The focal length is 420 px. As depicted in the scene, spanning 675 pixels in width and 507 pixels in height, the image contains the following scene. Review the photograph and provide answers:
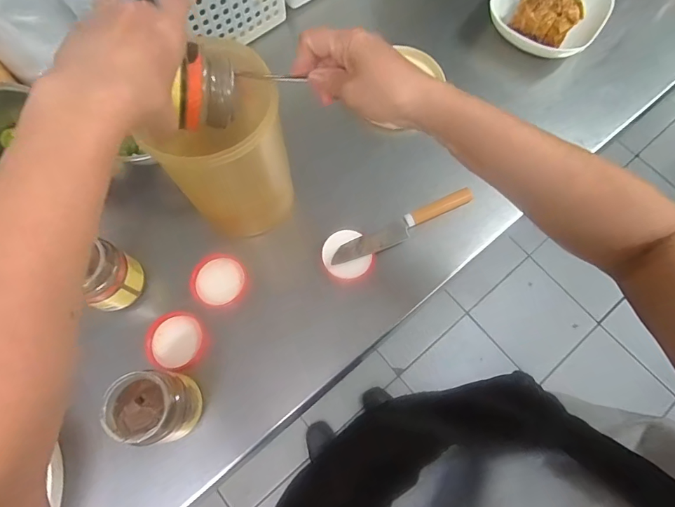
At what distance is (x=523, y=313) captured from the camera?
4.341 ft

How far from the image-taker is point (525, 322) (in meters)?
1.321

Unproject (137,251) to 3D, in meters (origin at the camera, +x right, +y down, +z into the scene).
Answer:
(-0.300, -0.003, 0.634)

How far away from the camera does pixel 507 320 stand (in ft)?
4.369

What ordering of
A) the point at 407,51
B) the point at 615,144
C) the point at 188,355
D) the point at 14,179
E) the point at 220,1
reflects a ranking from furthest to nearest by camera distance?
the point at 615,144 > the point at 407,51 > the point at 220,1 > the point at 188,355 > the point at 14,179

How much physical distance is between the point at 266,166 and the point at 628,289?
1.159ft

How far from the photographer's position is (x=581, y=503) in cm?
18.9

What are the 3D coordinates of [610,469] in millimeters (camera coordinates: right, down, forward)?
(129, 103, 195)

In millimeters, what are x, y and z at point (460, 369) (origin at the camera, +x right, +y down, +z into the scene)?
(397, 375, 1333)

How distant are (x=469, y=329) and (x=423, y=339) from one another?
15.6 centimetres

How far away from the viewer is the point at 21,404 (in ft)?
0.595

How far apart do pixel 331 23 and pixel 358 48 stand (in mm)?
449

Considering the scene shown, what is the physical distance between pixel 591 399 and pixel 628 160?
885mm

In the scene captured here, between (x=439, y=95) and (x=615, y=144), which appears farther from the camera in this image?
(x=615, y=144)

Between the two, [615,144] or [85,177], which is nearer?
[85,177]

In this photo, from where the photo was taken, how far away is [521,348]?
1316 millimetres

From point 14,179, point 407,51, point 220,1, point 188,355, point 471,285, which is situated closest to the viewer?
point 14,179

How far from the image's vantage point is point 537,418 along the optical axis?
9.33 inches

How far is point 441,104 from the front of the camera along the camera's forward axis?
304 millimetres

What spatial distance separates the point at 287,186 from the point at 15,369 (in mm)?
355

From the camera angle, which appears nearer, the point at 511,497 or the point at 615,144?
the point at 511,497

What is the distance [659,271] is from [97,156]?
36.1cm

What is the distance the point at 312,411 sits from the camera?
3.974ft
